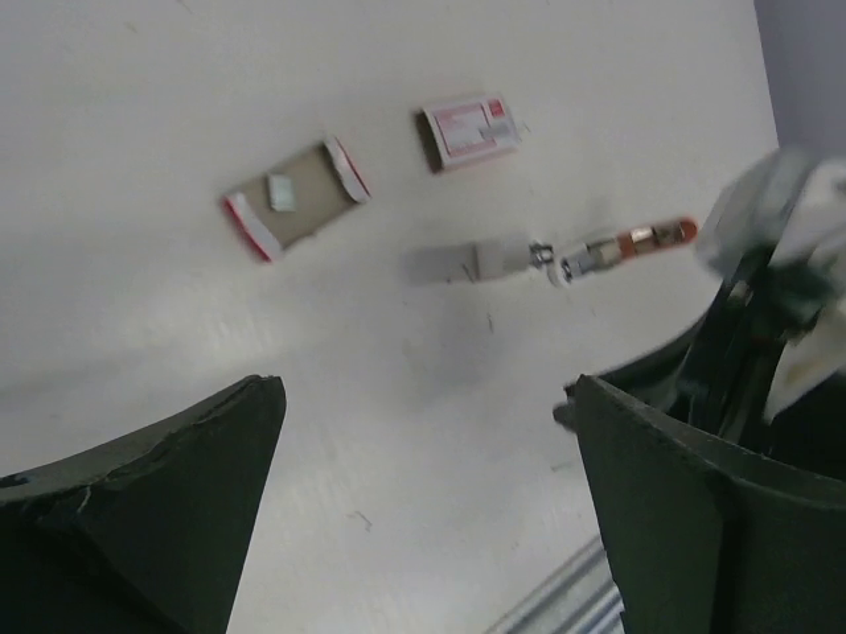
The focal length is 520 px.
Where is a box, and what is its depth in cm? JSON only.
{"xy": [468, 131], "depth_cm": 33.0}
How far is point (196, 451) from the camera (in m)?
0.098
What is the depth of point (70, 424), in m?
0.224
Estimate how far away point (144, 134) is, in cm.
24.1
